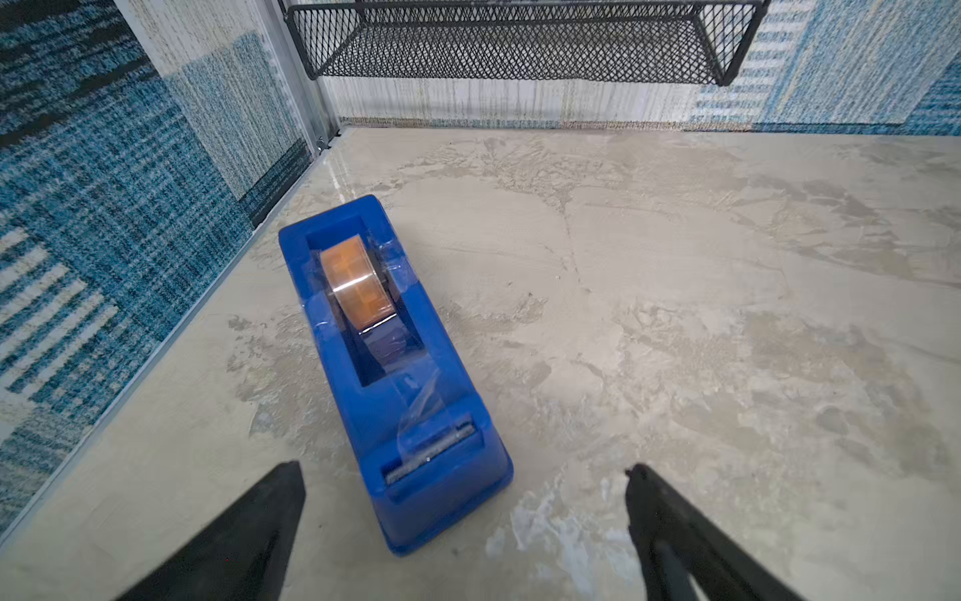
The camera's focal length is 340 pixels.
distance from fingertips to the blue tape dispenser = 6.1 cm
